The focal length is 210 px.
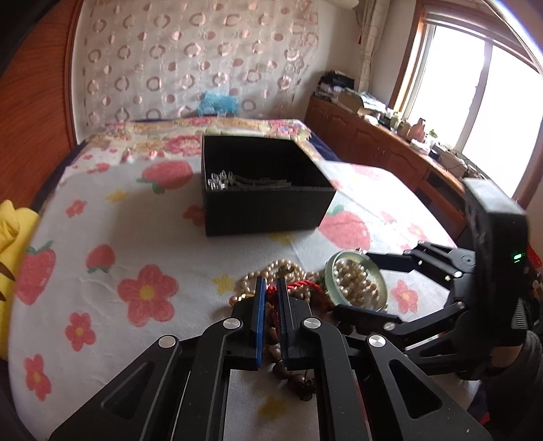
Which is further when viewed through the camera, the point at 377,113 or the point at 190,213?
the point at 377,113

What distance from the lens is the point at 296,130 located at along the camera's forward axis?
4.219 ft

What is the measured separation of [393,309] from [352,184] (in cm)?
23.2

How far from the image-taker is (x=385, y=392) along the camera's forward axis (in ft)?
0.13

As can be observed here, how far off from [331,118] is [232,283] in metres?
2.03

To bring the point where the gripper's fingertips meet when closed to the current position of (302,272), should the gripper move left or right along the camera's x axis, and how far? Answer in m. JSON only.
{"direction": "right", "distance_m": 0.028}

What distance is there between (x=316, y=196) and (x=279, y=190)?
1.63 inches

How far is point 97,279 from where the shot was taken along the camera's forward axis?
136mm

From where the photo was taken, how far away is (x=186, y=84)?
1.45 metres

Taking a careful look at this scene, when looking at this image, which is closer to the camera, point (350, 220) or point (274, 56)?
point (350, 220)

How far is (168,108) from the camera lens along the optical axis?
5.053ft

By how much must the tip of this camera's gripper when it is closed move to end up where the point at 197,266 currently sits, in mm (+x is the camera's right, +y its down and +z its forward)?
(-65, -4, 43)

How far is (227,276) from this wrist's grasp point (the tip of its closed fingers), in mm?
57

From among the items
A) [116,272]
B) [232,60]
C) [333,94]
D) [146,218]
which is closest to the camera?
[116,272]

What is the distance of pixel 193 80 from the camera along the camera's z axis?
1.45 meters

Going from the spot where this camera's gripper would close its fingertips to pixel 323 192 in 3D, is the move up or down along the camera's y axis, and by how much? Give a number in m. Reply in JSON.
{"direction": "up", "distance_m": 0.072}

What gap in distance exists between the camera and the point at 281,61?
153.1cm

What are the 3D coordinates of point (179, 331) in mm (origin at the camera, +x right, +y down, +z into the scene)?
(-68, 74, 130)

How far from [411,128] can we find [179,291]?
1.82 meters

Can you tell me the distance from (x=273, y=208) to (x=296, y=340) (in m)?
0.14

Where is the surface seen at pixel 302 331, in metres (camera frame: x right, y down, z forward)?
(0.012, 0.039, 0.074)

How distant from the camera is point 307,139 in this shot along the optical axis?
1257 mm

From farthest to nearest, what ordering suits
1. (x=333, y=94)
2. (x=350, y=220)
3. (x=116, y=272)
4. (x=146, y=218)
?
(x=333, y=94), (x=350, y=220), (x=146, y=218), (x=116, y=272)

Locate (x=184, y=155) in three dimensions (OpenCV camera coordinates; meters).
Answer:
(-0.390, -0.340, 0.844)

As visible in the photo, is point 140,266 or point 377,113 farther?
point 377,113

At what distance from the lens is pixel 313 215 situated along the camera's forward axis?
21.9 centimetres

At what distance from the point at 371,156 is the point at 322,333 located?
1669 millimetres
